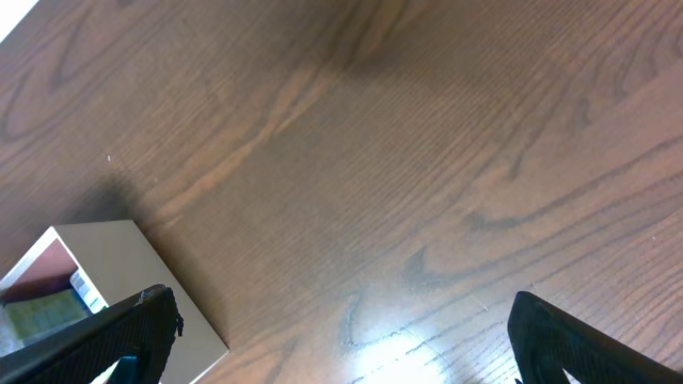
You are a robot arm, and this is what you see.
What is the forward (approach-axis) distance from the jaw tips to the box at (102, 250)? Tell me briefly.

20.6 cm.

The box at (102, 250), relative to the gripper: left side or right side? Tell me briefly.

The answer is left.

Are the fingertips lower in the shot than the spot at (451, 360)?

No.

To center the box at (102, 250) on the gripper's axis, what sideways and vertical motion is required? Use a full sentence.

Move the gripper 23.0 cm to the left and 12.0 cm down.

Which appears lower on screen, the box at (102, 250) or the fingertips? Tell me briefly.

The fingertips are lower in the 2D image.

